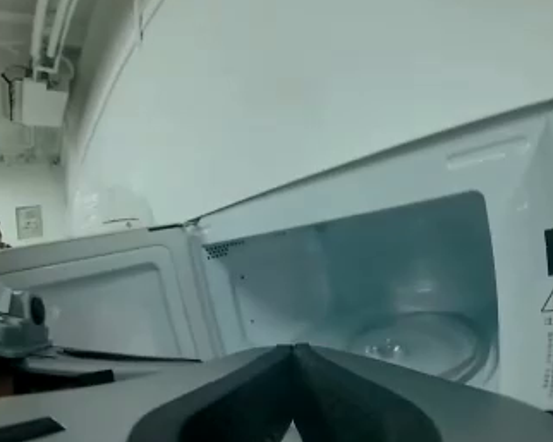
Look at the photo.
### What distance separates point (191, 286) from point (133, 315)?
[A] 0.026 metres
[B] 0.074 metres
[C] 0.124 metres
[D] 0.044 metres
B

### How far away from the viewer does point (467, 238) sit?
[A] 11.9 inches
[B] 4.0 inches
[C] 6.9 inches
A

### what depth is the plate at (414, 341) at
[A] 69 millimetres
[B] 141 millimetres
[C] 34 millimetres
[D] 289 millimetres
D

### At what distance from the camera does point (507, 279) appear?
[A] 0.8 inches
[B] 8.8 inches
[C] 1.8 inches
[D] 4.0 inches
D

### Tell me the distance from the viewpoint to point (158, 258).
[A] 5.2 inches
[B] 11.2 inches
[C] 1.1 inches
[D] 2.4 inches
B

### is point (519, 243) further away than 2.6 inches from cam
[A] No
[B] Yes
B

